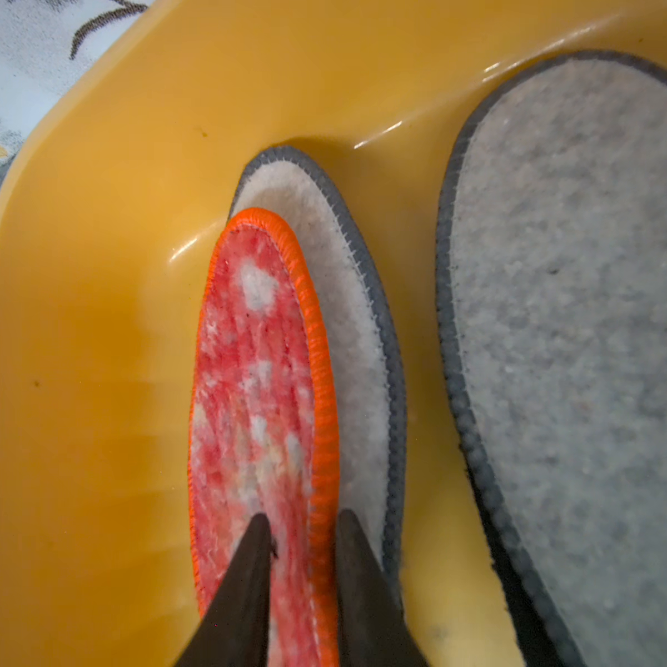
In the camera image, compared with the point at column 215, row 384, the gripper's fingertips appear lower.
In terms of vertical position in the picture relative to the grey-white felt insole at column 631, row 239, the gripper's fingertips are further down.
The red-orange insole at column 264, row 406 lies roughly 35 mm from the fingertips.
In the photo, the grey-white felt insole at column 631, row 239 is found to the right of the gripper.
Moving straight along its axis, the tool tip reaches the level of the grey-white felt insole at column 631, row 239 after 23 mm.
